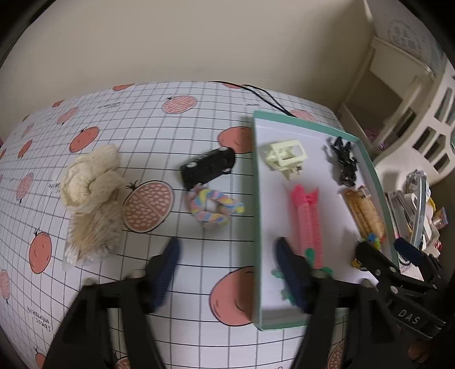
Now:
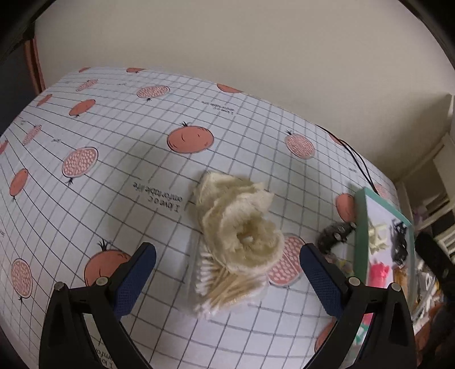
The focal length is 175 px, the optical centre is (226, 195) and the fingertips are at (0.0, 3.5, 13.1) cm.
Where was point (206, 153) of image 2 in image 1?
[91, 144]
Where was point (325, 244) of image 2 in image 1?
[188, 179]
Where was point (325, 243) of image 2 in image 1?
[187, 177]
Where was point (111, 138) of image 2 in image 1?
[40, 162]
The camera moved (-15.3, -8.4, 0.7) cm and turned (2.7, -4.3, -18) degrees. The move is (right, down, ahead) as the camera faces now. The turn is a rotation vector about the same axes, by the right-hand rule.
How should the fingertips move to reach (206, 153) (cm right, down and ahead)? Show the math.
Match in image 1: (91, 144)
Lens distortion: too large to triangulate
Estimated depth ≈ 24.4 cm
Right of the camera = (x − centre x) × depth ÷ focal length = (206 − 226) × 24.4 ÷ 175 = -2.8 cm
Down from the camera = (y − centre y) × depth ÷ focal length = (153 − 195) × 24.4 ÷ 175 = -5.9 cm
From the fingertips = (right, down, depth) − fingertips = (-2.8, -5.9, 24.4) − (0.0, 3.5, 13.1) = (-2.8, -9.4, 11.3) cm
Between the fingers? no
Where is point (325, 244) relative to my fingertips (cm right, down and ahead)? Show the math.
Match in image 1: (188, 179)
Lens distortion: too large to triangulate
Estimated depth ≈ 19.0 cm
Right of the camera ≈ 12.4 cm
Down from the camera ≈ 6.2 cm
From the fingertips = (right, down, depth) − fingertips = (12.4, 6.2, 19.0) − (0.0, 3.5, 13.1) = (12.4, 2.7, 5.9) cm
Between the fingers? no
